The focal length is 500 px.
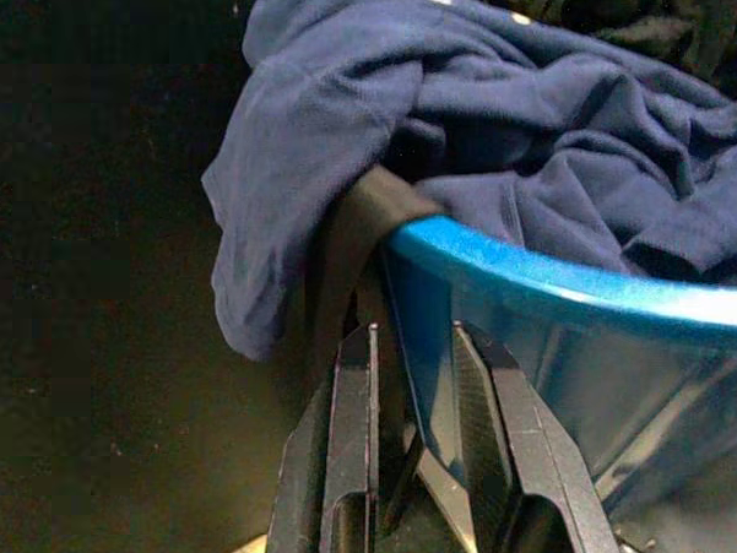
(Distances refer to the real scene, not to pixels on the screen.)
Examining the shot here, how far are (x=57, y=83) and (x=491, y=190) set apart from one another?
22.4cm

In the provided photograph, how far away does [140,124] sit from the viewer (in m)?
0.274

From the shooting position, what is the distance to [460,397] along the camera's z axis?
3.98 inches

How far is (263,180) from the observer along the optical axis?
17.4 cm

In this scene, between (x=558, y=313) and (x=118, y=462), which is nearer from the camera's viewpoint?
(x=558, y=313)

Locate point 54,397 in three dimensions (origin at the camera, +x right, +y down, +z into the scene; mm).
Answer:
(-246, 95, 383)

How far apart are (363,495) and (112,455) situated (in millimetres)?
484

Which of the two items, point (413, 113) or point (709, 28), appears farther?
point (709, 28)

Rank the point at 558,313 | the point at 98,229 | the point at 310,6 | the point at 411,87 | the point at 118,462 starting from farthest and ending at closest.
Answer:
the point at 118,462 > the point at 98,229 > the point at 310,6 > the point at 411,87 > the point at 558,313

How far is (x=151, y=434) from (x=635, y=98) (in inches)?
18.50

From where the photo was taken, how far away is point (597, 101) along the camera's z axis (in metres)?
0.197

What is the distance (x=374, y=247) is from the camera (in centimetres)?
15.3

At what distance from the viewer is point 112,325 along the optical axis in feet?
1.186

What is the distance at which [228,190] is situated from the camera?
22.9 cm

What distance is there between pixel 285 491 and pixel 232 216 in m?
0.165

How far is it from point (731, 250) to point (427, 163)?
0.102 metres

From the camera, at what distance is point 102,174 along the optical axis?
285 millimetres

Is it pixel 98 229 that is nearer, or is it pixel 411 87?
pixel 411 87

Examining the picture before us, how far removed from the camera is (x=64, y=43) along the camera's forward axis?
23.5 centimetres

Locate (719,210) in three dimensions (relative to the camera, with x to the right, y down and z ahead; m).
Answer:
(0.114, -0.022, 0.160)

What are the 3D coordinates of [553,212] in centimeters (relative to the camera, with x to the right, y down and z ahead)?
(6.1, -2.1, 16.3)

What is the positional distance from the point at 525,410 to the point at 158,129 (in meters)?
0.268

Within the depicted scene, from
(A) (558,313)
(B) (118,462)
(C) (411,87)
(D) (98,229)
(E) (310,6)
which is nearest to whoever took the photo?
(A) (558,313)
